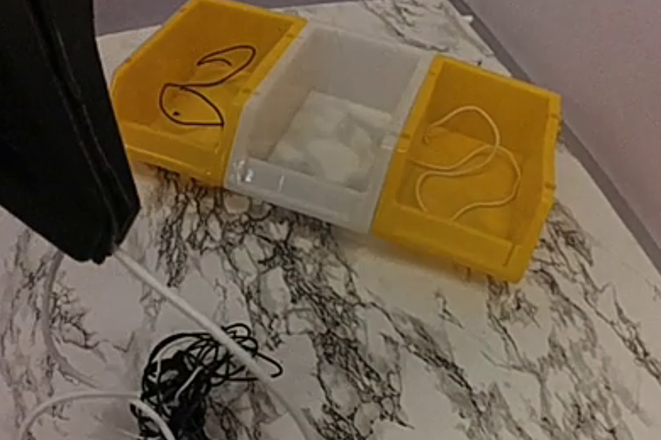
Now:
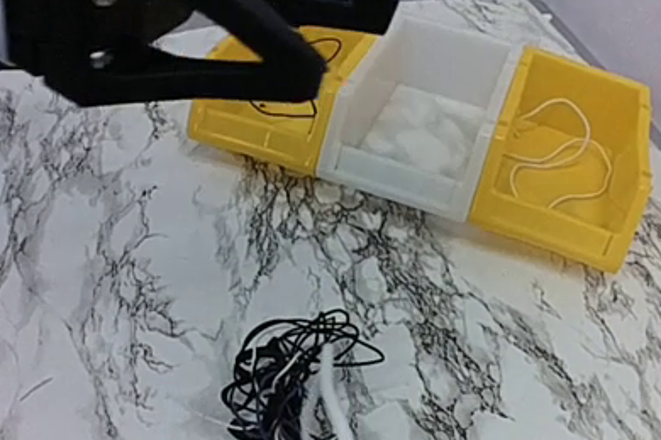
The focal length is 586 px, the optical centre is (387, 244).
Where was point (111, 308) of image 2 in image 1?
[28, 321]
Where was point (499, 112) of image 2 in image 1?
[403, 122]
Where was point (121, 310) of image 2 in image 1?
[37, 322]
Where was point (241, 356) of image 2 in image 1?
[148, 368]
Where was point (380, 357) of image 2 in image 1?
[279, 370]
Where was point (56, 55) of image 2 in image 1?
moved
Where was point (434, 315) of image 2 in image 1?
[336, 325]
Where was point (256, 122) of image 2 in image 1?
[166, 133]
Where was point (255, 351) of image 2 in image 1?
[160, 363]
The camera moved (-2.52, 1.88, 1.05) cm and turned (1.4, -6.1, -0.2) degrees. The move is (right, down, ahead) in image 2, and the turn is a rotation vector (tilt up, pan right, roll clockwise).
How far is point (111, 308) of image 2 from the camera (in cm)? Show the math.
Same point in image 1: (28, 321)
Lens distortion: too large to triangulate
Depth by eye ≈ 38.6 cm
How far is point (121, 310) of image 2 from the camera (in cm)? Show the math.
Same point in image 1: (37, 322)
Lens distortion: too large to triangulate
Depth by eye ≈ 38.6 cm
